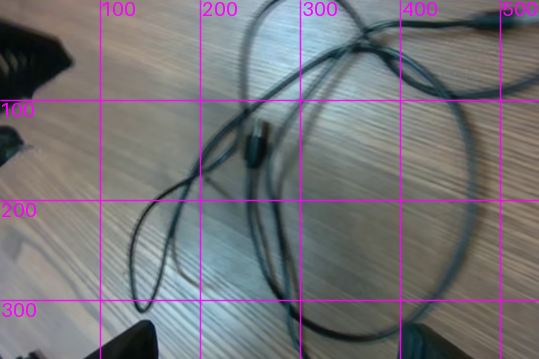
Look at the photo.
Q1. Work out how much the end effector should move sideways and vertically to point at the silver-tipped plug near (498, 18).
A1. Right 0.105 m, up 0.079 m.

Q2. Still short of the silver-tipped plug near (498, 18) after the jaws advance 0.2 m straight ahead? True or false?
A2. False.

